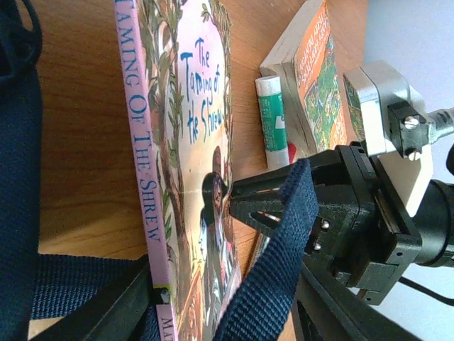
Prompt: The navy bag strap near (284, 242) vs. the orange-covered book near (319, 78): which is farther from the gripper fingertips?
Response: The orange-covered book.

Prompt: In the wrist camera image, which vertical direction is the green glue stick near (273, 117) from the navy bag strap near (284, 242)? Reply with down or up.
Response: Up.

Prompt: Which side should the green glue stick near (273, 117) be moved toward, right or left in this photo, to come in line with the gripper?
Response: Left.

Prompt: Would a robot that picked up the navy bag strap near (284, 242) and carried it to the green glue stick near (273, 117) need to move it farther from the camera or closer to the camera?
Response: Farther.

